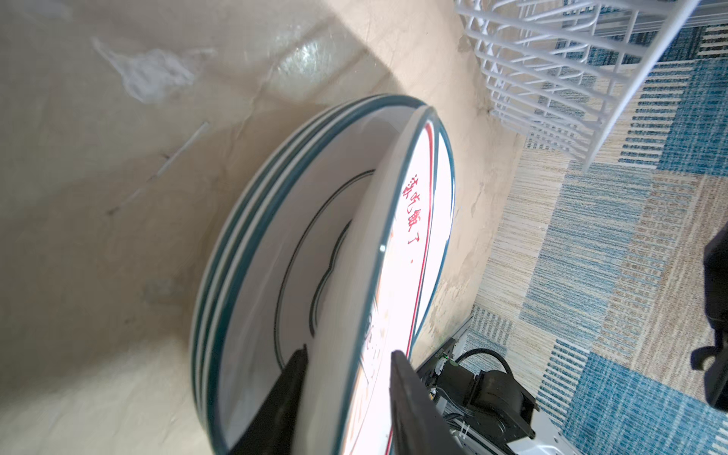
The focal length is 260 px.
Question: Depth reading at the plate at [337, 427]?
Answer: 0.062 m

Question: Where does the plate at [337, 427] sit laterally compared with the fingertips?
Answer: 0.004 m to the left

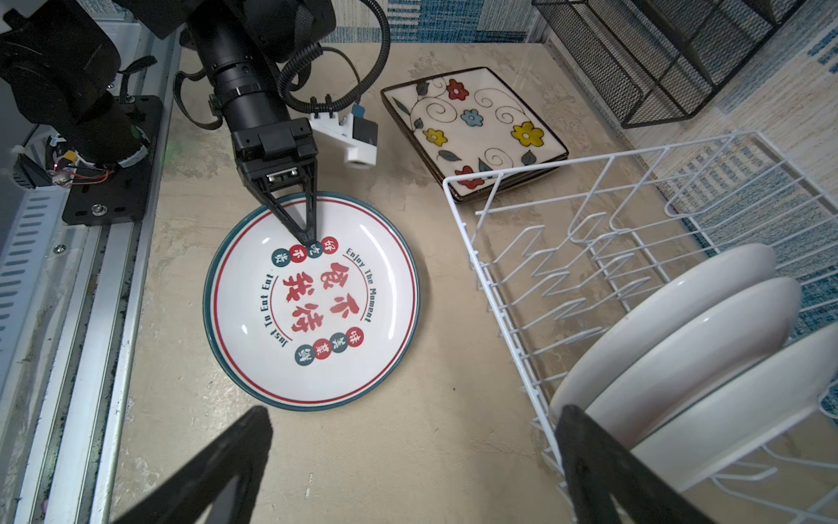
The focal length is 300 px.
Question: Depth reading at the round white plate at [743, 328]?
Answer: 0.169 m

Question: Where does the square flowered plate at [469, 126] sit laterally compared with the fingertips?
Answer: 0.080 m to the right

